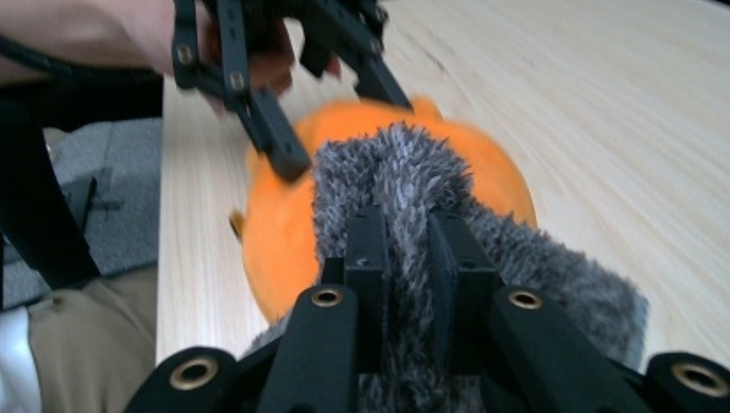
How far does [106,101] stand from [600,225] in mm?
1377

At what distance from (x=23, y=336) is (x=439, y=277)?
0.35 metres

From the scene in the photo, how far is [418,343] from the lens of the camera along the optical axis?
0.08m

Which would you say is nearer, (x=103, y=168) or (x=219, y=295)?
(x=219, y=295)

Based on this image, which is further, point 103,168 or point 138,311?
point 103,168

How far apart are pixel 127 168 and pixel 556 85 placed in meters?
1.43

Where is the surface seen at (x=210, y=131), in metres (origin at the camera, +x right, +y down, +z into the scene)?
(-0.132, -0.064, 0.328)

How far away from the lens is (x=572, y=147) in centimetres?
28.3

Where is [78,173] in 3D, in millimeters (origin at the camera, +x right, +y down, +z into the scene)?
(-1017, -116, 1350)

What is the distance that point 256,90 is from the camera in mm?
157

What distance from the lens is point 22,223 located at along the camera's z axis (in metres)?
0.39

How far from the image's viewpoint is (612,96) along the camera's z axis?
0.32 metres

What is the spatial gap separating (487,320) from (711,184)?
0.28 m

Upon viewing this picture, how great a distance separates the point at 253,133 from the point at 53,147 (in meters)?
1.75

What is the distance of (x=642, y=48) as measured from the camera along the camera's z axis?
0.37 metres

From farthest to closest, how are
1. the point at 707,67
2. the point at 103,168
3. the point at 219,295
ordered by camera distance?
the point at 103,168, the point at 707,67, the point at 219,295

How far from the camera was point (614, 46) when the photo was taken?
0.38 meters

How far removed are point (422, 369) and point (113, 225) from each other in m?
1.35

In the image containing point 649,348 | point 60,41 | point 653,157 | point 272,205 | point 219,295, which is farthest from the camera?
point 653,157

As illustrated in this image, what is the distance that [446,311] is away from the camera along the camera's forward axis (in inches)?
2.88

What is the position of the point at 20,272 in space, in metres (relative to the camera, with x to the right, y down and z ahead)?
(-0.929, 0.178, 1.025)

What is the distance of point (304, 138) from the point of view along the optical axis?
17.0 cm

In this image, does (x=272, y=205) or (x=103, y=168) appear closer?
(x=272, y=205)
